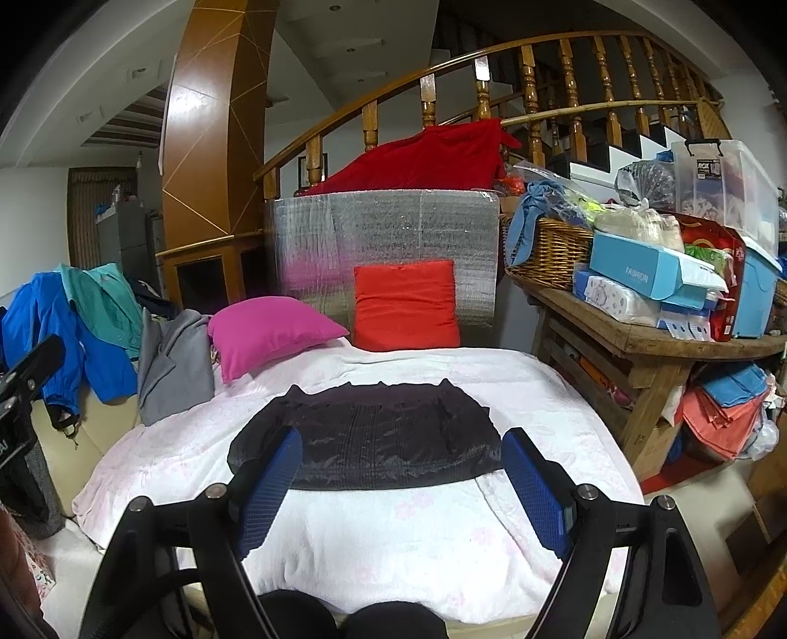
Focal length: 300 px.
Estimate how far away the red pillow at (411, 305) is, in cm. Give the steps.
Actual size ≈ 40.5 cm
Edges: (354, 308), (455, 303)
Size in pixels = √((455 - 354)² + (308 - 303)²) = 101 px
Depth = focal length × actual size / size in pixels = 300 × 40.5 / 101 = 120.3 cm
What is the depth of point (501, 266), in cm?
123.9
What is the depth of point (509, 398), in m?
0.750
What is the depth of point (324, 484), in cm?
47.8
